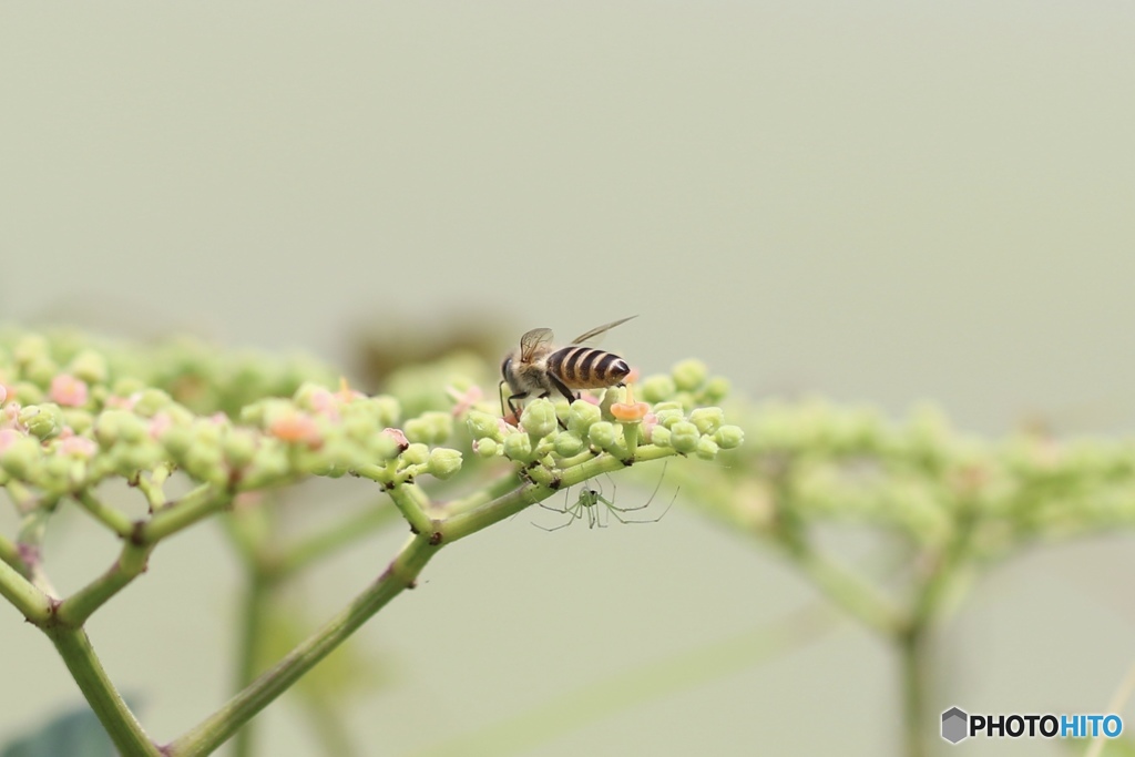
Prompt: Give the true size of the flower bud cluster at pixel (614, 422) along its longest axis. In cm, please.
Response: 1.9 centimeters

Prompt: The honeybee: how long? In cm, please.
Response: 1.2 centimeters

Prompt: Work out how far the honeybee is from the camera's viewpoint. In cm, please.
Response: 17.2 centimeters

Prompt: Camera distance of the flower bud cluster at pixel (614, 422)? In cm, please.
Response: 13.9 centimeters

